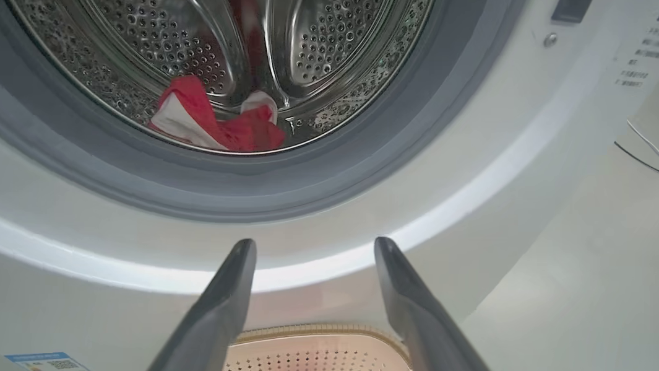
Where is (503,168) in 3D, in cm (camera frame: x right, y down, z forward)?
(12.7, -1.2, 22.9)

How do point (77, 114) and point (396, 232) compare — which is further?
point (396, 232)

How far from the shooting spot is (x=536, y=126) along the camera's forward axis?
0.704ft

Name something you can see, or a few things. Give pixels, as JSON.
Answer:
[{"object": "perforated steel drum", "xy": [322, 44]}]

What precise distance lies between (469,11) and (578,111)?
10.0cm

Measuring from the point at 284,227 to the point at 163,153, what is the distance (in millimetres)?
112

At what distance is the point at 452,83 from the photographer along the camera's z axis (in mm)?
191

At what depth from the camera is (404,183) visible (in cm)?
23.1

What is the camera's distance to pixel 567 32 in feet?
0.594

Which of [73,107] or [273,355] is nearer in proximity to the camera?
[73,107]

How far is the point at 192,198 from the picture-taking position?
211 mm

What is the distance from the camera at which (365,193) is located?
0.232 meters

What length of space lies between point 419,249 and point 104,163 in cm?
24.0

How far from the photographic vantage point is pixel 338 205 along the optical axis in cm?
23.7

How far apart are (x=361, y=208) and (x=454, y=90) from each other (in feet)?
0.336

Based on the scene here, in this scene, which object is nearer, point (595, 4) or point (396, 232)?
point (595, 4)

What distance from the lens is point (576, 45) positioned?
0.612 ft

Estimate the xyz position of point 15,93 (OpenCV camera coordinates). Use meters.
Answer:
(-0.164, -0.049, 0.146)
